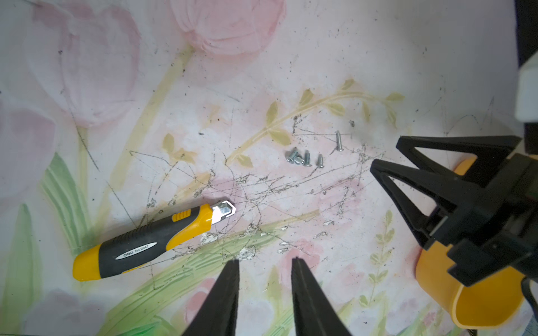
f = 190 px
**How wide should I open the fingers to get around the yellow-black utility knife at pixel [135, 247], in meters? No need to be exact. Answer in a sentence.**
Width-wise, the yellow-black utility knife at pixel [135, 247] comes in at 0.03m.

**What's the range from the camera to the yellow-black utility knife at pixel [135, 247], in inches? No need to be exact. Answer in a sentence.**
The camera sees the yellow-black utility knife at pixel [135, 247] at a depth of 7in.

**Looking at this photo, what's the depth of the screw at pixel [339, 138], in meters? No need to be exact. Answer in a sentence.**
The screw at pixel [339, 138] lies at roughly 0.24m from the camera.

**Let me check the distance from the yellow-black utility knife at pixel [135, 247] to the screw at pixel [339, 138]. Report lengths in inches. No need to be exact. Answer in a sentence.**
The screw at pixel [339, 138] lies at a distance from the yellow-black utility knife at pixel [135, 247] of about 10in.

